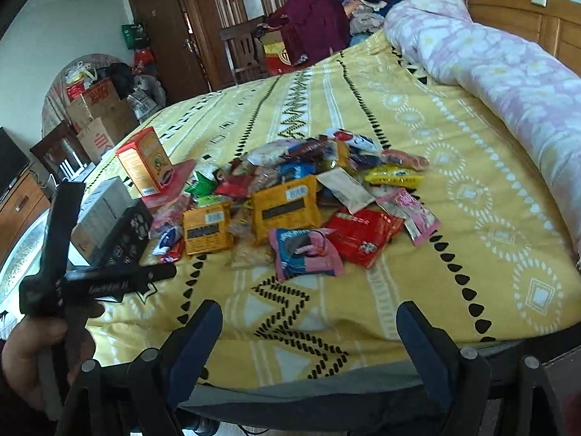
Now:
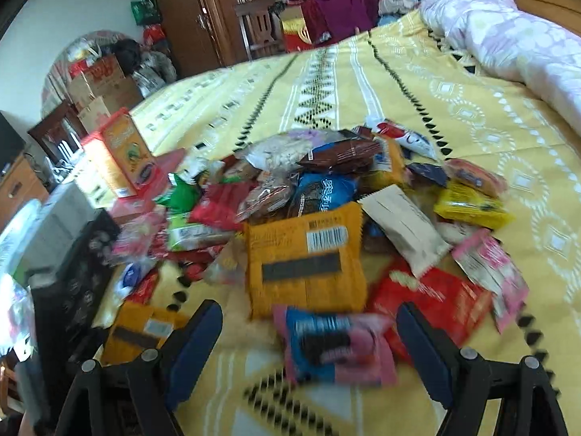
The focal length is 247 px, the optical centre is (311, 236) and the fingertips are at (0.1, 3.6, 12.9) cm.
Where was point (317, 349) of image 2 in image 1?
[293, 246]
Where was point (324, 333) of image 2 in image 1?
[296, 236]
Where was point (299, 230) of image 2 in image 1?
[282, 191]
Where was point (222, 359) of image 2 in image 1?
[237, 274]
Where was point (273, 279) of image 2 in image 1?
[268, 217]
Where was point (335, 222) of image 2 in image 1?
[301, 184]
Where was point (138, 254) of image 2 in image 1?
[176, 220]
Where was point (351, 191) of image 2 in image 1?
[312, 171]
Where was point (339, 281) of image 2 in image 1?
[304, 212]
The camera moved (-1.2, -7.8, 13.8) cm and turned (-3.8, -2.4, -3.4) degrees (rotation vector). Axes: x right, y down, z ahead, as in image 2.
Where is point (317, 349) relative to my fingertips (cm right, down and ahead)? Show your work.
Same point in image 1: (293, 246)
Lens distortion: too large to triangulate
Depth by eye: about 14.3 cm
Right of the camera: about 0.4 cm
Down from the camera: about 7.1 cm
From the fingertips = (right, down, depth) - fingertips = (0.4, 7.1, 14.3) - (0.1, 3.6, 12.9) = (0.3, 3.5, 1.4) cm
If I closed now, would that point be between the fingertips? no
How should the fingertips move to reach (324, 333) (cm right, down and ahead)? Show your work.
Same point in image 1: (296, 236)
Lens distortion: small
Corrected for the turn = (296, 236) rotated by (3.8, 2.4, 3.4) degrees = (307, 219)
Shift in y = 219 - 333 = -114 px
Pixels from centre = 219 - 236 = -17 px
Depth = (focal length * move down - pixels from centre * move ahead) / shift = (247 * (-7.8) - (-17) * 13.8) / (-114) = (-1926.6 - (-234.6)) / (-114) = -1692 / (-114) = 14.8 cm
Right of the camera: about 0.8 cm
Down from the camera: about 6.1 cm
From the fingertips = (right, down, depth) - fingertips = (0.8, 6.1, 14.8) - (0.1, 3.6, 12.9) = (0.7, 2.5, 1.9) cm
If I closed now, would that point be between the fingertips? no
